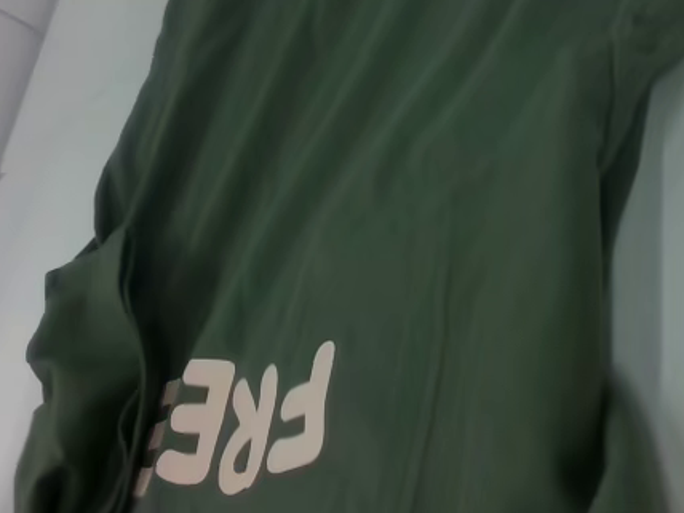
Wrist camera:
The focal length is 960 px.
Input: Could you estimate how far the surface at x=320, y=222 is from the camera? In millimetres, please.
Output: 402 mm
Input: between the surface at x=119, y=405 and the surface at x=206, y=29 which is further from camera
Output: the surface at x=206, y=29
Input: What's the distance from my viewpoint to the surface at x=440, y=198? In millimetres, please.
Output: 336 mm
